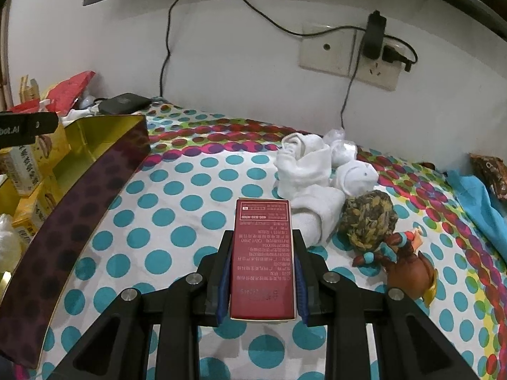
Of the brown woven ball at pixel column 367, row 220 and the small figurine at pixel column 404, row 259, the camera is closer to the small figurine.
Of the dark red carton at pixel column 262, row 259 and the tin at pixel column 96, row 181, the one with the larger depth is the tin.
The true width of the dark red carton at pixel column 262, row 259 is 2.8 centimeters.
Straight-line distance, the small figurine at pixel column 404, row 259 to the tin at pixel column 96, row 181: 28.1 centimeters.
